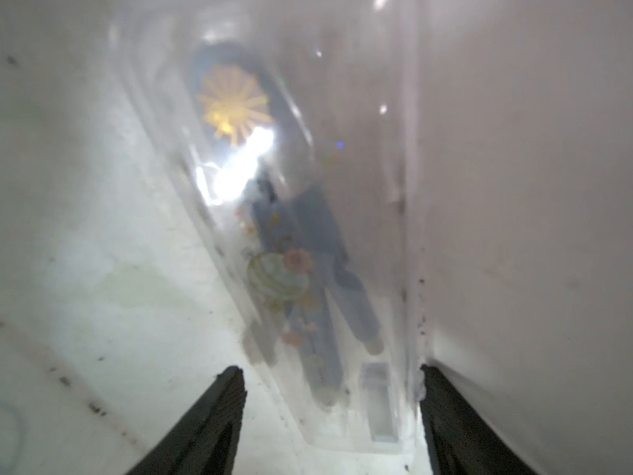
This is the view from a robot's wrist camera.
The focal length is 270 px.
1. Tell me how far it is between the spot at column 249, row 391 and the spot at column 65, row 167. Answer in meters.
Around 0.135 meters, point to point.
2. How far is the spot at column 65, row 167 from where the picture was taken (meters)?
Around 0.082 meters.
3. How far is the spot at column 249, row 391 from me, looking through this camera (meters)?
I'd say 0.161 meters.
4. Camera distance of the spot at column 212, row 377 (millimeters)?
That's 154 millimeters.
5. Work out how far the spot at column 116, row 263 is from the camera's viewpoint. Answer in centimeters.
Its depth is about 10.3 centimeters.
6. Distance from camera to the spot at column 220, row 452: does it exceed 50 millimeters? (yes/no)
yes
